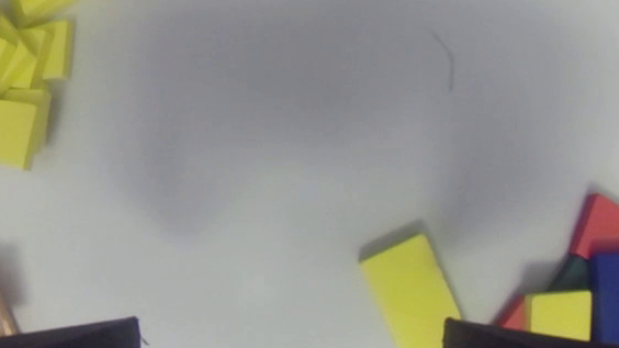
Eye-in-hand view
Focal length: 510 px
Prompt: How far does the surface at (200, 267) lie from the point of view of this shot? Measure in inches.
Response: 5.8 in

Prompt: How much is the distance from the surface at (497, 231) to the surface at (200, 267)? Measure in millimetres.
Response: 91 mm

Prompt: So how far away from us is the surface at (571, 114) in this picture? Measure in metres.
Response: 0.151 m

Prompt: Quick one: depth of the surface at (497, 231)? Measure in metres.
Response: 0.146 m

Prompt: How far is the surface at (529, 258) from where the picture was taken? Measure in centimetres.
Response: 14.5 cm

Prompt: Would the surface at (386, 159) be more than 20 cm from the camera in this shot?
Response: nope

